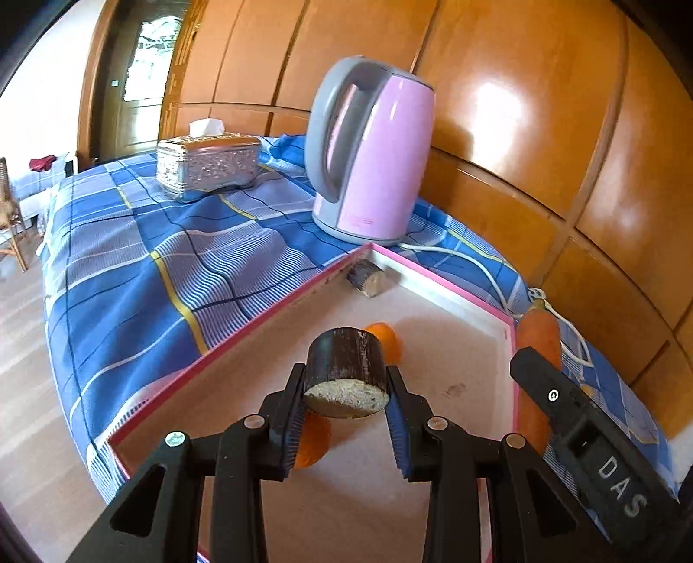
dark stubby log-like chunk (x, y) ... <344, 373>
shallower of the point at <357, 381> and the point at <214, 343> ... The point at <357, 381>
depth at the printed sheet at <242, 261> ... Can't see any printed sheet
larger camera distance the point at <537, 293> or the similar chunk at <366, 277> ... The point at <537, 293>
pink-edged tray in view ... Yep
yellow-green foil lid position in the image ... Not in this picture
